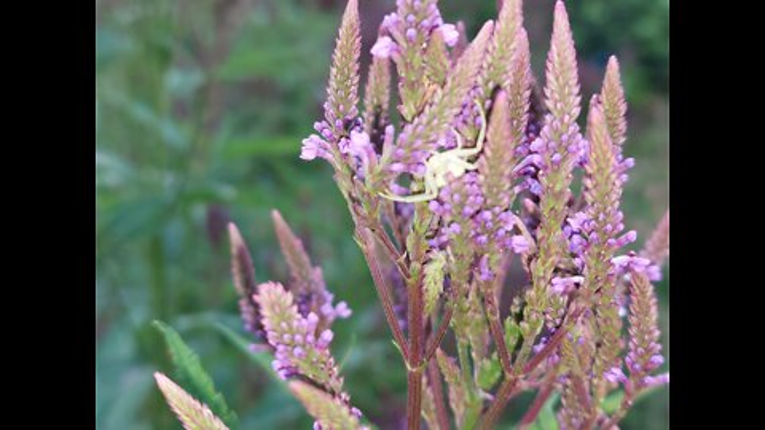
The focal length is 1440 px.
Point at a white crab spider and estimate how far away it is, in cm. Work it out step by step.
Position in the image: (445, 166)
Edge pixels: (397, 201), (485, 129)
Apparent size = sqrt((485 - 397)^2 + (201 - 129)^2) = 114 px
Real size ≈ 1.8 cm
Depth = focal length * real size / apparent size = 1440 * 1.8 / 114 = 22.7 cm
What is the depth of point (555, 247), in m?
0.240
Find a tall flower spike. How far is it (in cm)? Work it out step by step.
Position in the image: (601, 239)
Edge pixels: (595, 96), (604, 392)
Apparent size = sqrt((604 - 595)^2 + (392 - 96)^2) = 296 px
Real size ≈ 4.8 cm
Depth = focal length * real size / apparent size = 1440 * 4.8 / 296 = 23.4 cm
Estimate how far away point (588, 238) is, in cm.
23.8
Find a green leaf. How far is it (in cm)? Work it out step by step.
Position in the image: (434, 279)
Edge pixels: (429, 314), (439, 252)
Apparent size = sqrt((439 - 429)^2 + (314 - 252)^2) = 63 px
Real size ≈ 1.1 cm
Depth = focal length * real size / apparent size = 1440 * 1.1 / 63 = 25.1 cm
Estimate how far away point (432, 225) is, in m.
0.242
